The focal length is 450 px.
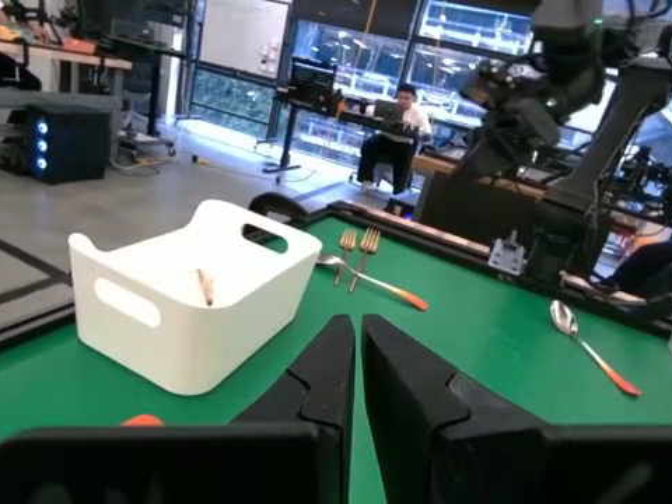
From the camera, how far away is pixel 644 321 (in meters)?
0.68

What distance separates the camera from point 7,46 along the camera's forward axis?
2645 millimetres

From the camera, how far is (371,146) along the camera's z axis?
186.68 inches

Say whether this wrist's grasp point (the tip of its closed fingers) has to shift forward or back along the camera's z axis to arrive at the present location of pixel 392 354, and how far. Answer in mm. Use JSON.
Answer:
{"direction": "back", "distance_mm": 27}

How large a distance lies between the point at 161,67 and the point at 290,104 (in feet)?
4.47

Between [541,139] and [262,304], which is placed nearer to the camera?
[262,304]

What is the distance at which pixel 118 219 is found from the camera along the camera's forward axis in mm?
2765

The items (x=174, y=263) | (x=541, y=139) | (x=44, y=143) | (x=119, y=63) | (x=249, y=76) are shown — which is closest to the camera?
(x=174, y=263)

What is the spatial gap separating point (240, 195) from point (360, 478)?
11.982ft

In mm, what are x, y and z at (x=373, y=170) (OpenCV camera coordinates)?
(384, -866, 4845)

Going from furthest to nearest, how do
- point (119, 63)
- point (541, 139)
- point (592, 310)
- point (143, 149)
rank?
1. point (143, 149)
2. point (119, 63)
3. point (592, 310)
4. point (541, 139)

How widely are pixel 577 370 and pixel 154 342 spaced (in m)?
0.45

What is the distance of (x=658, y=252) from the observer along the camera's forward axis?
9.064ft

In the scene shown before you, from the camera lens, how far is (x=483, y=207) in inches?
76.48

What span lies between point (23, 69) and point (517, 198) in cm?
318.6

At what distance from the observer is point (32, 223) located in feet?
7.94

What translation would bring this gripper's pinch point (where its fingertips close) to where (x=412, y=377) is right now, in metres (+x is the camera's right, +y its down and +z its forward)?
(0.007, 0.000, -0.037)

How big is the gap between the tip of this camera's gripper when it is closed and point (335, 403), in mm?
46

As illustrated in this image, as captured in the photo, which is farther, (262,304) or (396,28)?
(396,28)

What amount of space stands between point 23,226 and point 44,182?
0.81 meters

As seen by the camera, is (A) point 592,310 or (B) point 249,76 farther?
(B) point 249,76

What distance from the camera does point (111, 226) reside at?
263.0 cm

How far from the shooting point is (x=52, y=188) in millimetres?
2979

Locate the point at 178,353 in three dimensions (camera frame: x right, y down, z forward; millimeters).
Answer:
(-107, 69, 301)

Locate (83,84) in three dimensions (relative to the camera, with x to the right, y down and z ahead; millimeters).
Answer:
(-2019, -1335, 3515)

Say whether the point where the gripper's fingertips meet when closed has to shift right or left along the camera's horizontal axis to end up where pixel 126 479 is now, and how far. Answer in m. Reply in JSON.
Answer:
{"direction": "left", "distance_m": 0.022}

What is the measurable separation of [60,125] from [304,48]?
2.78 m
